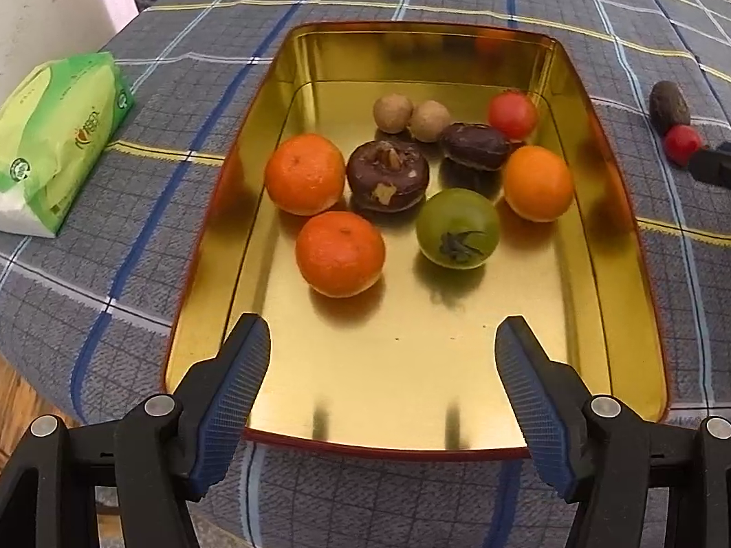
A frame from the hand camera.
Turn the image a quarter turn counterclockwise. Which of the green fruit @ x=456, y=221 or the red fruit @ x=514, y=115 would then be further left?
The red fruit
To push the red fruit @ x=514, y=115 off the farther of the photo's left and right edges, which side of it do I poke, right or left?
Right
